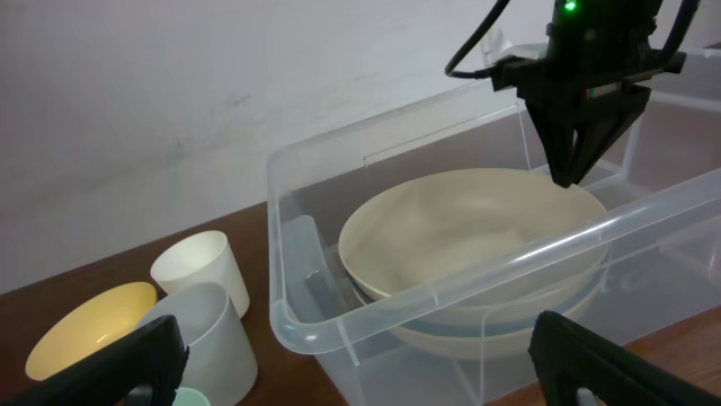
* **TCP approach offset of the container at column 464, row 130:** 341 mm
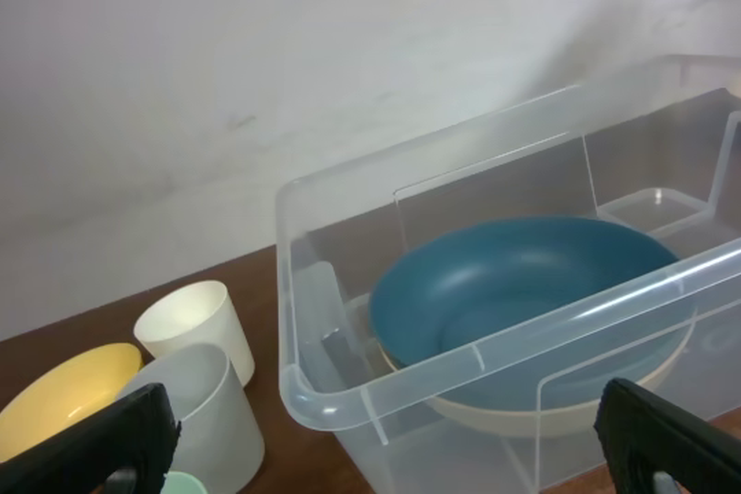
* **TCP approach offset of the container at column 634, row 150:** 370 mm
